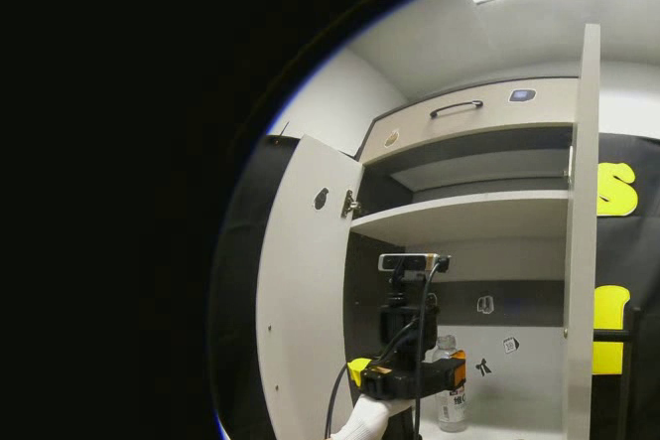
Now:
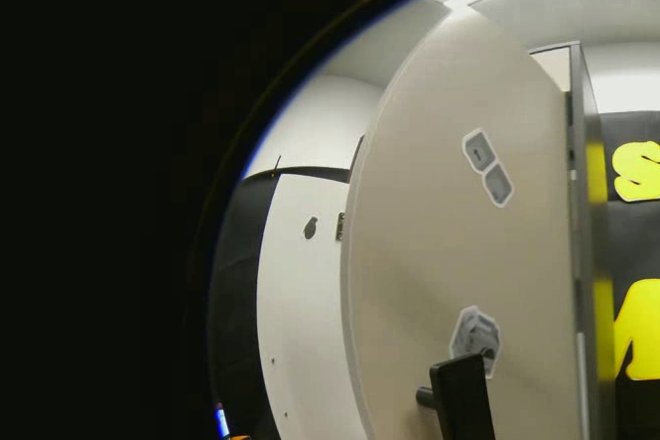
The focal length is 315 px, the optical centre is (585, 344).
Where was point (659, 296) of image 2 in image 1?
[617, 301]
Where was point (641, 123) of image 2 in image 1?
[618, 146]
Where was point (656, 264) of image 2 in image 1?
[616, 273]
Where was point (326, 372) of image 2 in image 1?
[322, 347]
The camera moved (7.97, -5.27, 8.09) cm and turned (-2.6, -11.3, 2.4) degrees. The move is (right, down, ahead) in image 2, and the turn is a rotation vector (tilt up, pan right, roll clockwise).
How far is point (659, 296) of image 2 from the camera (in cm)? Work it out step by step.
Match in image 1: (617, 301)
Lens distortion: too large to triangulate
Depth ≈ 79.2 cm
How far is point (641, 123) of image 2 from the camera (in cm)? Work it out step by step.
Match in image 1: (618, 146)
Lens distortion: too large to triangulate
Depth ≈ 76.4 cm
